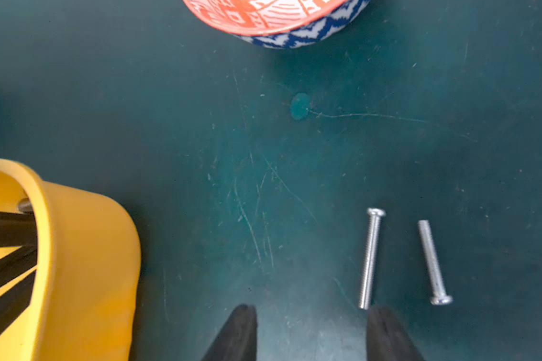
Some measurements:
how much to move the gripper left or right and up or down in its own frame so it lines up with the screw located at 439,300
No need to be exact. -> In the tool frame, pointing the fingers straight at the screw located at 439,300 calls for a shift of 0.06 m to the right and 0.03 m down.
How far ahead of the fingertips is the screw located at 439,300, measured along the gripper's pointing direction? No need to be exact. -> The remaining forward travel before the fingers are even with the screw located at 439,300 is 0.03 m.
